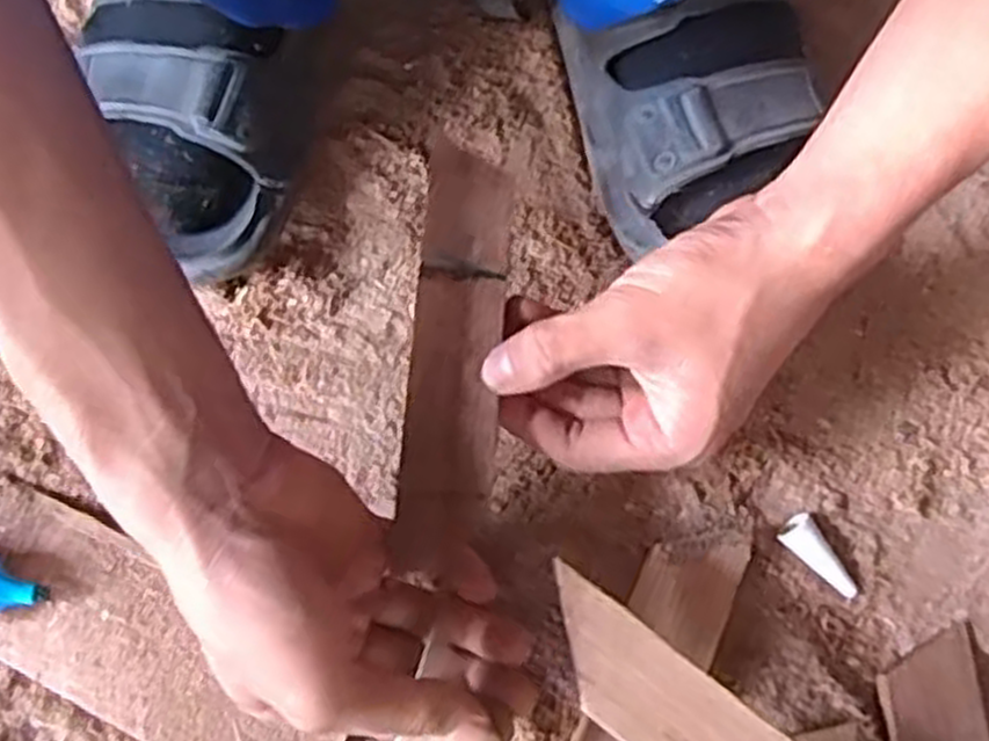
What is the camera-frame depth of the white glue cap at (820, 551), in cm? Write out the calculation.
Opposite edges: (786, 521), (858, 594)
Actual span across the view ≈ 4.2 cm
Span in pixels = √((858 − 786)² + (594 − 521)²) = 103 px
Focal length ≈ 920 px
Depth = focal length × actual span / span in pixels = 920 × 4.2 / 103 = 37.5 cm
